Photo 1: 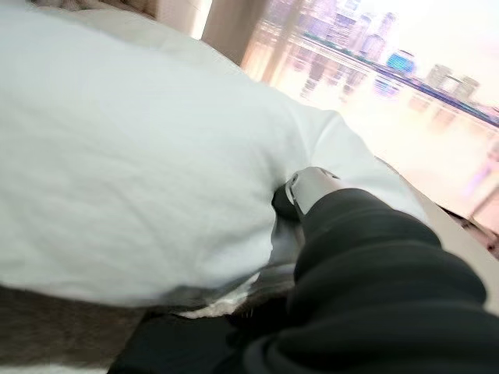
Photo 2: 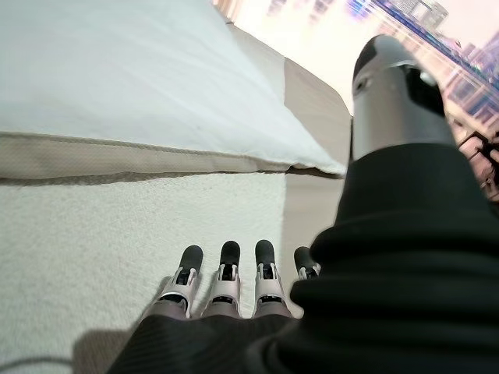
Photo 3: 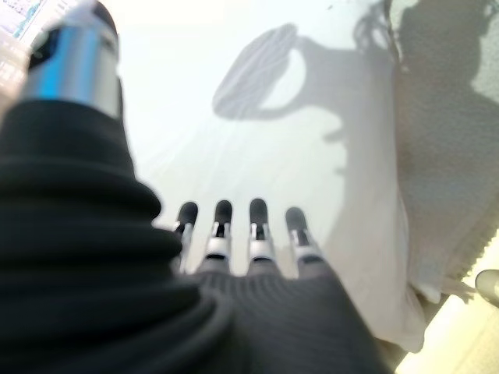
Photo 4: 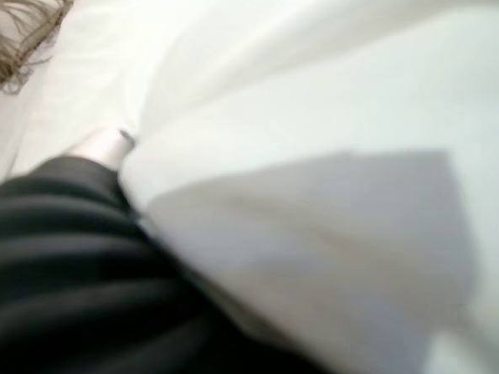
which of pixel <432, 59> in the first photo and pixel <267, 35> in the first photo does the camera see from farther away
pixel <267, 35> in the first photo
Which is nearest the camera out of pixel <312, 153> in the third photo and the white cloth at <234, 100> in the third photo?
pixel <312, 153> in the third photo
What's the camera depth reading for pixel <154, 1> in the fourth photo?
~1.1ft
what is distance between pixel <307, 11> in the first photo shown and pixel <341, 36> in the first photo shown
~1.3ft
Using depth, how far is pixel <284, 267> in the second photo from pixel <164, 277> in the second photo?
~0.4ft
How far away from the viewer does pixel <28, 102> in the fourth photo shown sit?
~1.7ft
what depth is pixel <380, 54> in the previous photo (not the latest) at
~1.0ft
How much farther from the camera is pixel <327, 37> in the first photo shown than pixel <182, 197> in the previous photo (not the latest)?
6.5ft
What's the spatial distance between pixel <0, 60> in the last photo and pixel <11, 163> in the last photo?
~1.7ft
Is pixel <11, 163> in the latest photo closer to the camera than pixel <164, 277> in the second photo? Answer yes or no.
no
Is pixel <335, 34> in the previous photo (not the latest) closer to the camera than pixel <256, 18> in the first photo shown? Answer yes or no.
yes
